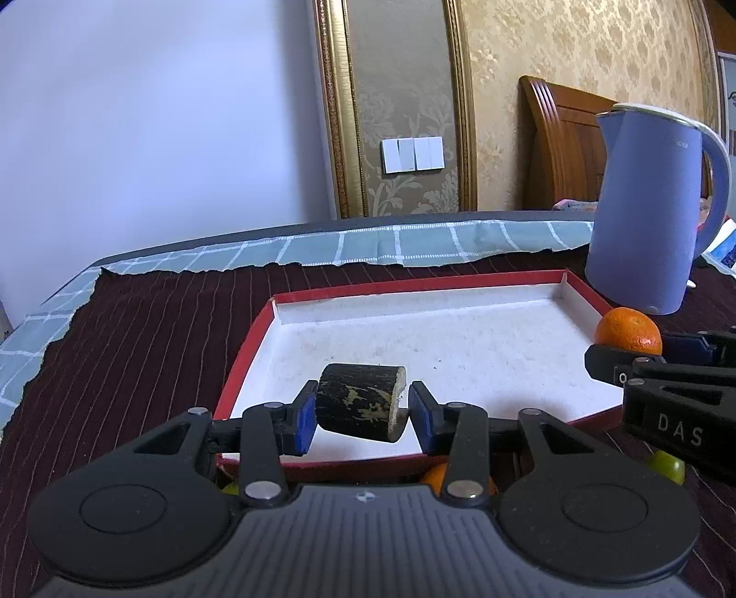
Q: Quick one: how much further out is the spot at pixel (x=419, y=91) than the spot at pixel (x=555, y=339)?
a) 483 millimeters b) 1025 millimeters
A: a) 483 millimeters
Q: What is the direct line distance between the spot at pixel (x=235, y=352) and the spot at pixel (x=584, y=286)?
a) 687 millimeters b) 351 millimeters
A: b) 351 millimeters
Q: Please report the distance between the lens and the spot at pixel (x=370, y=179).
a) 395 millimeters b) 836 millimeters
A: b) 836 millimeters
